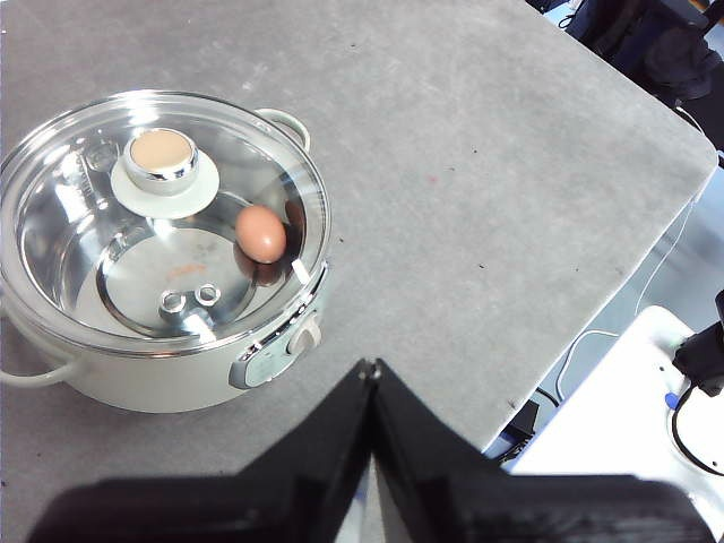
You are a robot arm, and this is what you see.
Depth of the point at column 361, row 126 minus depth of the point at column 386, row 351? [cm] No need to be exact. 16 cm
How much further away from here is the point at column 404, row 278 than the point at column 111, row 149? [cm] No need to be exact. 13 cm
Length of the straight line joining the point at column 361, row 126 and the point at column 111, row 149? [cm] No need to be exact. 33 cm
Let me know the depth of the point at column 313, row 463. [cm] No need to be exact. 8 cm
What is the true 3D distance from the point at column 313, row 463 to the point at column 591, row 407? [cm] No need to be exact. 58 cm
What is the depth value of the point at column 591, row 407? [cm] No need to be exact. 58 cm
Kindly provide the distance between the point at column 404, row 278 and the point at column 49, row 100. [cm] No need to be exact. 45 cm
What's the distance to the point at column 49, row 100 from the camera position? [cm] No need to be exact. 58 cm
